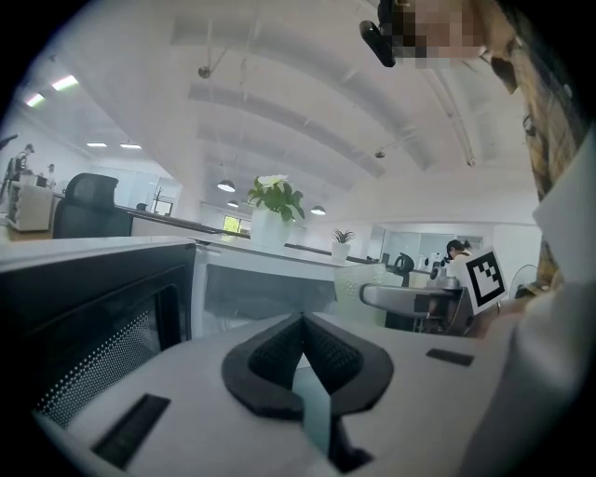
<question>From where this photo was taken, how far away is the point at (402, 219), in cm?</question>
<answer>333 centimetres.</answer>
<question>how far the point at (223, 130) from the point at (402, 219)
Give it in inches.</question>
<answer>212 inches.</answer>
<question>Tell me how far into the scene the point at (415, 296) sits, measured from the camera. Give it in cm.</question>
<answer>12 centimetres.</answer>
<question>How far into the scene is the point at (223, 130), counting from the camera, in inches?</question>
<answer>114 inches.</answer>
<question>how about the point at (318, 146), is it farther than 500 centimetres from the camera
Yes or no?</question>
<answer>No.</answer>
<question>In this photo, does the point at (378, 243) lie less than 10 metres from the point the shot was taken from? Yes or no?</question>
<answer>Yes.</answer>
